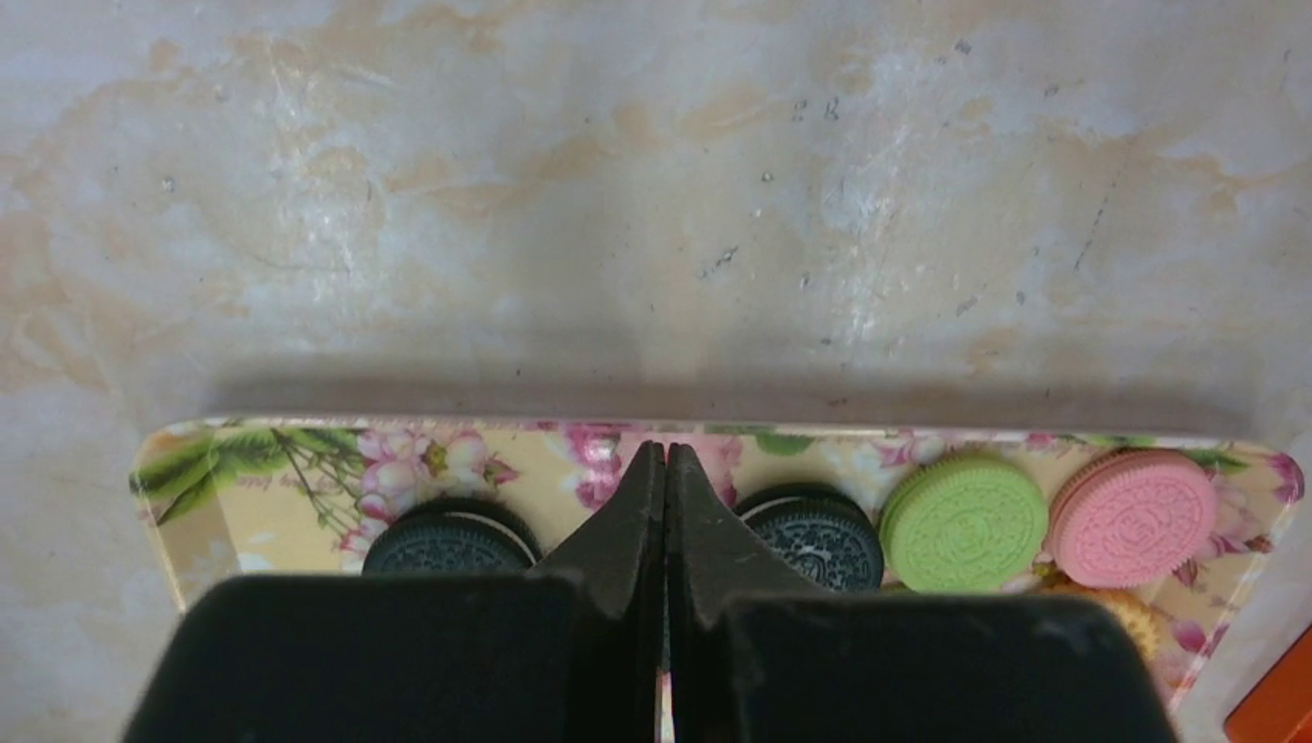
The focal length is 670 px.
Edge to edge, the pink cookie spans 5 cm.
